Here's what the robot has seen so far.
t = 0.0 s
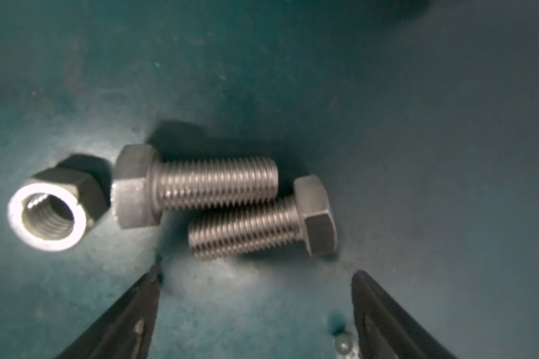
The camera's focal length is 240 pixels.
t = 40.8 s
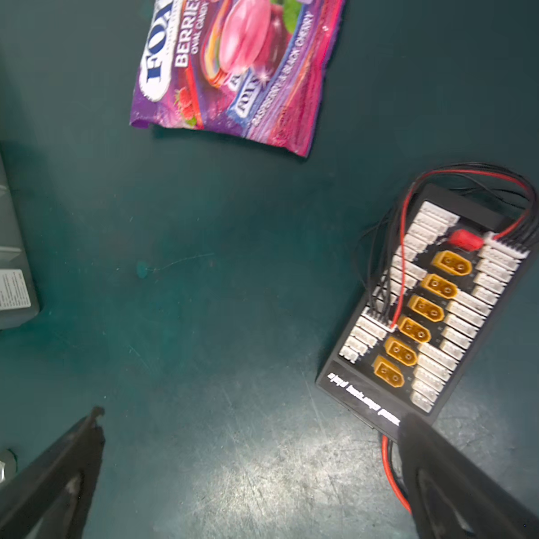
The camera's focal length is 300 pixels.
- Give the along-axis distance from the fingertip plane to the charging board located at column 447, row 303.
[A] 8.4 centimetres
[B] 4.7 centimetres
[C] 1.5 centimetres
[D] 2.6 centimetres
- A
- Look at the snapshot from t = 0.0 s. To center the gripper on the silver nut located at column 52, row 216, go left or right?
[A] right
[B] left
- B
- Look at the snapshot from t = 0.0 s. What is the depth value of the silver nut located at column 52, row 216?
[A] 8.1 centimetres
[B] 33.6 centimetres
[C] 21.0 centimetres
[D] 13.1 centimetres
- A
